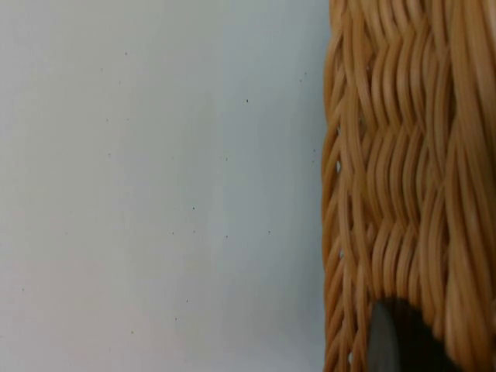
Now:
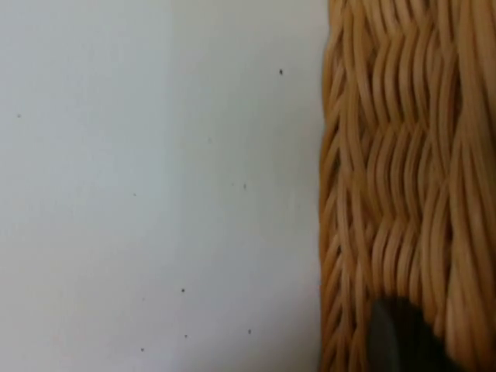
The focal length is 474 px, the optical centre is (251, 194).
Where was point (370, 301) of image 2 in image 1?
moved
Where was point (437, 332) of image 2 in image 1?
on the gripper
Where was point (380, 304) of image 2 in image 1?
on the gripper
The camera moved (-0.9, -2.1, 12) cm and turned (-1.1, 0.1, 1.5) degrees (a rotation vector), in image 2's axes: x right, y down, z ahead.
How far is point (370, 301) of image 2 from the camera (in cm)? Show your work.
In image 1: it moved, so can't triangulate
Estimated depth ≈ 12.4 cm
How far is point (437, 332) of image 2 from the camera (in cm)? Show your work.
In image 1: it moves with the camera, so can't triangulate
Estimated depth ≈ 10.2 cm
